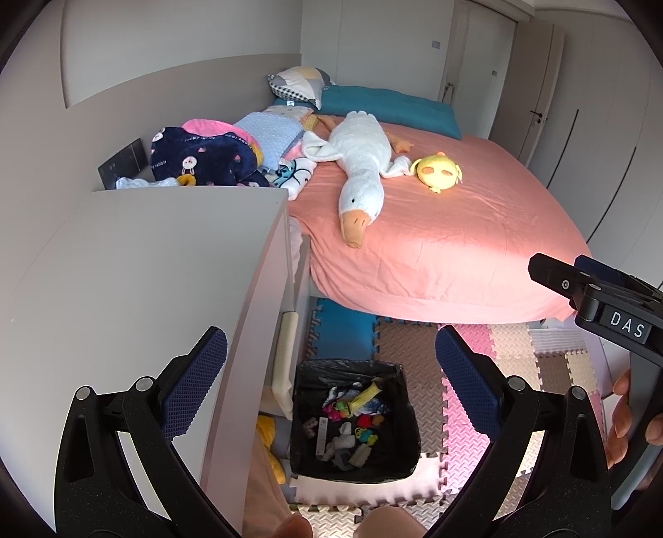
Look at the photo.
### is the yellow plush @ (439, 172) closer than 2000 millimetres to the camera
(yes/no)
Yes

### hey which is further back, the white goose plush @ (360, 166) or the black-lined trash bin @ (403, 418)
white goose plush

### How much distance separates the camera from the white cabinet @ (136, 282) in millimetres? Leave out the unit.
227

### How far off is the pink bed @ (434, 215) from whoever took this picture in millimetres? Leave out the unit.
848

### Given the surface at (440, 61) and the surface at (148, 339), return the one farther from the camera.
surface at (440, 61)

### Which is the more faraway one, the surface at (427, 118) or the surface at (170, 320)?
surface at (427, 118)

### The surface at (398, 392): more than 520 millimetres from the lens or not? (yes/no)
Yes

